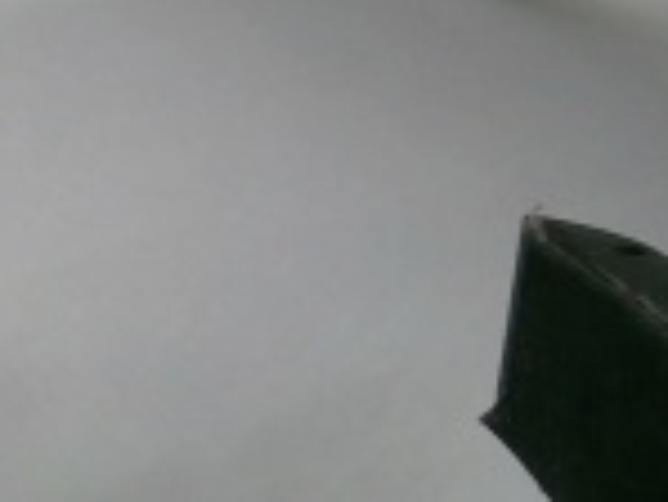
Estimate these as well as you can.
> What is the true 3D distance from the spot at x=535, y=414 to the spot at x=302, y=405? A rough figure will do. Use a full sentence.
The segment joining the spot at x=535, y=414 and the spot at x=302, y=405 has a length of 75 mm.
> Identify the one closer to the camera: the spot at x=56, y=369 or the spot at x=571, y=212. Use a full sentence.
From the camera's viewpoint, the closer of the spot at x=56, y=369 and the spot at x=571, y=212 is the spot at x=56, y=369.
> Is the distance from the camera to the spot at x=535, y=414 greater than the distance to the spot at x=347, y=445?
no
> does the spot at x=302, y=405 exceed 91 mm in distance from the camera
yes
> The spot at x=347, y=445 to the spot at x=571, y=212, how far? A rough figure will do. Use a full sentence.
distance from the spot at x=347, y=445 to the spot at x=571, y=212 is roughly 84 mm
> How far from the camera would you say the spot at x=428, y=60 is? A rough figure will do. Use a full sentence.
In camera coordinates, the spot at x=428, y=60 has a depth of 253 mm.
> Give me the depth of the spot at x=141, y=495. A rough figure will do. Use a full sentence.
The spot at x=141, y=495 lies at roughly 150 mm from the camera.
